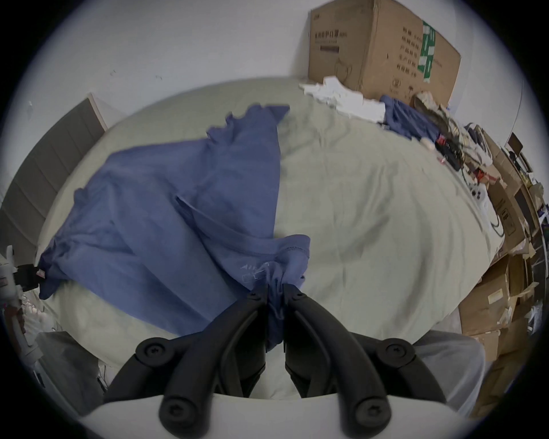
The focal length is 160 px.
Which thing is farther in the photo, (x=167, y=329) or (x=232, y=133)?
(x=232, y=133)

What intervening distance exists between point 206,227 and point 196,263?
4.1cm

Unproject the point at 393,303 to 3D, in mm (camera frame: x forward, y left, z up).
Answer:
(125, -124, -87)

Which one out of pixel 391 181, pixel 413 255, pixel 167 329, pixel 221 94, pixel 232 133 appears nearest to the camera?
pixel 167 329

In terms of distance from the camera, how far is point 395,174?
23.6cm

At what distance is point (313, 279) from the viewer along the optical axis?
14.8 centimetres

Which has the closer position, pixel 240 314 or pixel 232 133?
pixel 240 314

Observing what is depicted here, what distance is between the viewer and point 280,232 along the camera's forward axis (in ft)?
0.581

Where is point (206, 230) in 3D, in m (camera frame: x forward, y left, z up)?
(0.172, 0.076, -0.012)

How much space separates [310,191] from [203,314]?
19.0cm

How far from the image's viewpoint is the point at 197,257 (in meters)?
0.158

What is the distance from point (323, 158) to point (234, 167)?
14.3cm

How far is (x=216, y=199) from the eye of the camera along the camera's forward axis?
0.650 ft

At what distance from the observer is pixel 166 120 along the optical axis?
39.7 centimetres

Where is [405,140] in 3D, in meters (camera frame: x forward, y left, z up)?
(0.320, -0.367, 0.224)

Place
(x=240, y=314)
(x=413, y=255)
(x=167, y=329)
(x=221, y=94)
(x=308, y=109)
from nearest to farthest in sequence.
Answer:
(x=240, y=314), (x=167, y=329), (x=413, y=255), (x=308, y=109), (x=221, y=94)

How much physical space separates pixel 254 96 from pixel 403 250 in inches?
23.39

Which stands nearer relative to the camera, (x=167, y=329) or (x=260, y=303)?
(x=260, y=303)

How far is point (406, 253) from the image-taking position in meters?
0.156

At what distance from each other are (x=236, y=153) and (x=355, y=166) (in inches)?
7.61

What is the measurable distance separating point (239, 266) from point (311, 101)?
0.517 metres

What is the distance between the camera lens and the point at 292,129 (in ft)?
0.988

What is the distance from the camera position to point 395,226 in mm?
178
